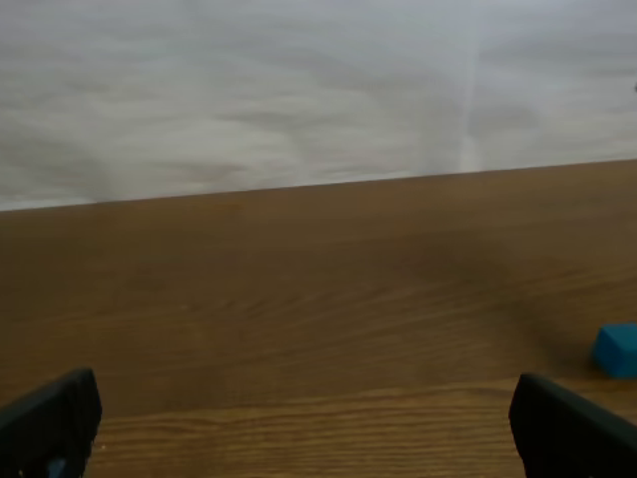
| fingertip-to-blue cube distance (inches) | 11.9 |
